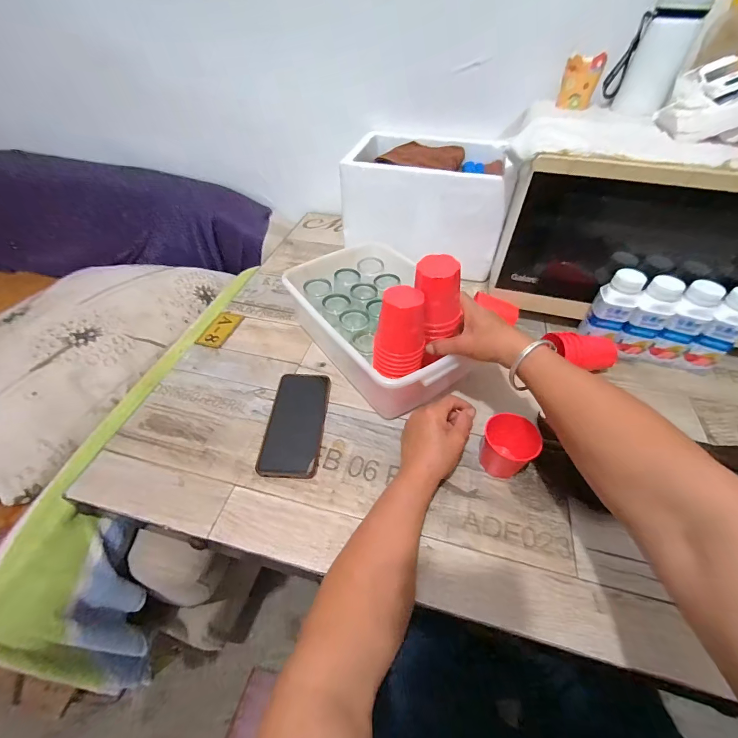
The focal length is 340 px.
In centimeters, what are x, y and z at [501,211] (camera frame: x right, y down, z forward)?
(23.7, -28.3, 61.8)

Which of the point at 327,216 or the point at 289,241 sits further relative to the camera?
the point at 327,216

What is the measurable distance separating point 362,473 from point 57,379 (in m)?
0.501

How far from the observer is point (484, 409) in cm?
51.7

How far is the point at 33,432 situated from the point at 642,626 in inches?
30.53

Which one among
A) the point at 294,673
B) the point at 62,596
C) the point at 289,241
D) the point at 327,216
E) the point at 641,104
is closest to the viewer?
the point at 294,673

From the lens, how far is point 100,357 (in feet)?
1.956

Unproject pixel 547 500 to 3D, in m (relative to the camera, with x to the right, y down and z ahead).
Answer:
(0.217, 0.160, 0.420)

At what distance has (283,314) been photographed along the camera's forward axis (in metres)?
0.652

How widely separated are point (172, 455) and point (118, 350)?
0.947 feet

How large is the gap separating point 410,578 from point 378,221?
1.999ft

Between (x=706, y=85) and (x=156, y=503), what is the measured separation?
904 mm

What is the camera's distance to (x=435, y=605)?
0.350m

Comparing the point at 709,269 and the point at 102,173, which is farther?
the point at 102,173

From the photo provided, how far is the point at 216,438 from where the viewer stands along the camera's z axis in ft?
1.580

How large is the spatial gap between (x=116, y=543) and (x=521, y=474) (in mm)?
547

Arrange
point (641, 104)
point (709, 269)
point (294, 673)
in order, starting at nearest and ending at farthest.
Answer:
point (294, 673)
point (709, 269)
point (641, 104)

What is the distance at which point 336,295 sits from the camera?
570 millimetres

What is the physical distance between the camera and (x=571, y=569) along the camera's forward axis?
370 millimetres

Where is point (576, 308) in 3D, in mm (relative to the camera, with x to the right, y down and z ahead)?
(370, -107, 613)

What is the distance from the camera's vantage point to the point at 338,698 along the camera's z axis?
10.44 inches

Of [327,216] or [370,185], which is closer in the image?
[370,185]

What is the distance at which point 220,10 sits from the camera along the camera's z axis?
798mm
